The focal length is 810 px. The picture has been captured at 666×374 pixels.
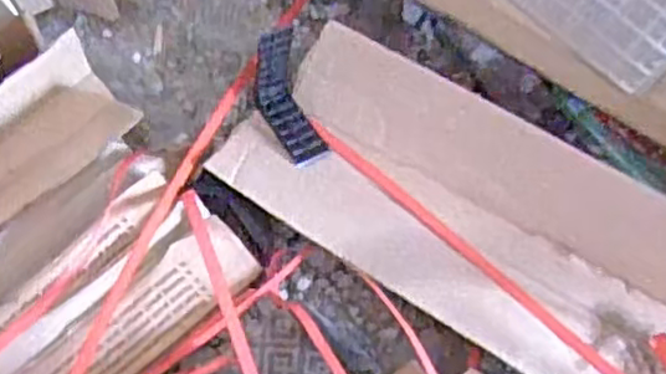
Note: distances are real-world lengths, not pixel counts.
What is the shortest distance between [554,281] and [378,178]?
0.475ft

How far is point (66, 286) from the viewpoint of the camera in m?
0.539

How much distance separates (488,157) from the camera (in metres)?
0.599

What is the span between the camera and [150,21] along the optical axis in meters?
0.656

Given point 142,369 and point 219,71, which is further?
point 219,71

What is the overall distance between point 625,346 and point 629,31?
223 mm

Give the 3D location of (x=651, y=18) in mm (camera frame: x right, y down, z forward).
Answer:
(217, -114, 593)

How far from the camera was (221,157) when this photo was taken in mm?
580

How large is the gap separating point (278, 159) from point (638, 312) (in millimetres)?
272

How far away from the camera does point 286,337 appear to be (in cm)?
56.1

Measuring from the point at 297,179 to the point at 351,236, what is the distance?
2.26 inches

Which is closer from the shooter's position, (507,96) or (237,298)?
(237,298)

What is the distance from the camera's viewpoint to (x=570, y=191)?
1.900 feet

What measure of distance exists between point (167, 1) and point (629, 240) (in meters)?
0.395

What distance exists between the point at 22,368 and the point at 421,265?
0.287 m

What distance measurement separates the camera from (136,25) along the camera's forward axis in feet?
2.145

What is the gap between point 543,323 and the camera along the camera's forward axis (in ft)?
1.872

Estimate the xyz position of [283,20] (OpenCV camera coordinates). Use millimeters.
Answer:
(-41, -135, 679)

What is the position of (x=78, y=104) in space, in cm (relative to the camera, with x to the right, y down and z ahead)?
(-18.8, -6.0, 59.7)

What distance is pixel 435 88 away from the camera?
60.4 cm
